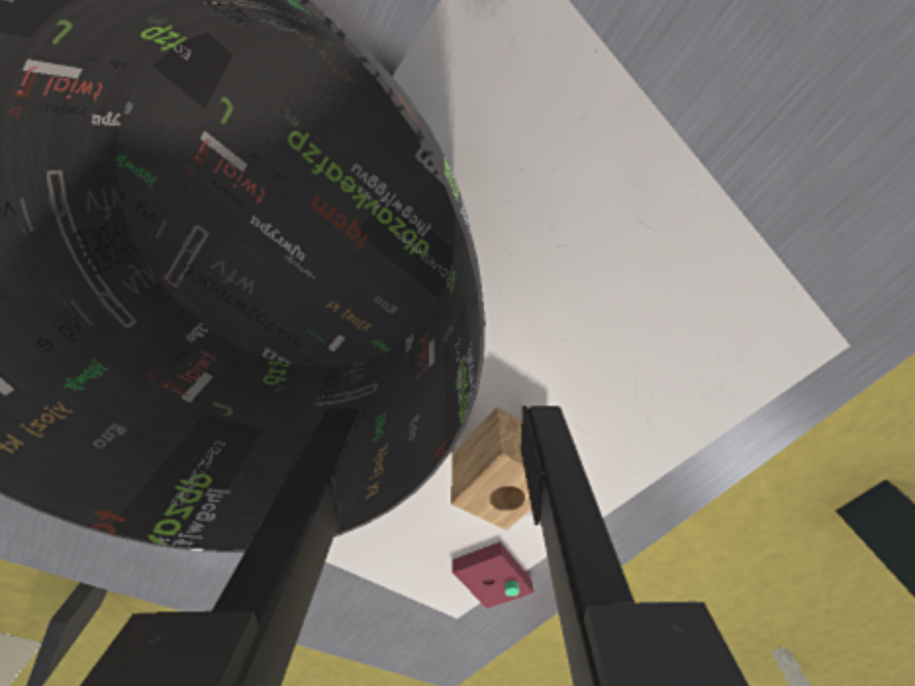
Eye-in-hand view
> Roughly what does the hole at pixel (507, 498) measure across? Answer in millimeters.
26
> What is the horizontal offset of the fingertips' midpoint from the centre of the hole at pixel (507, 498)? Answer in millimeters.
140
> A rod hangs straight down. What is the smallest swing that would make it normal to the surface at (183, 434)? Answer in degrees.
86
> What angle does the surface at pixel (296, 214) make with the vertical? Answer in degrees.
90
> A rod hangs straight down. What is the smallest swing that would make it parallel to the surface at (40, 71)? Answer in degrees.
5
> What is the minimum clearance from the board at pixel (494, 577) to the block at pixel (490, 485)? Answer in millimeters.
82
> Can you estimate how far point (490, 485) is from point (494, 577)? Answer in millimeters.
169
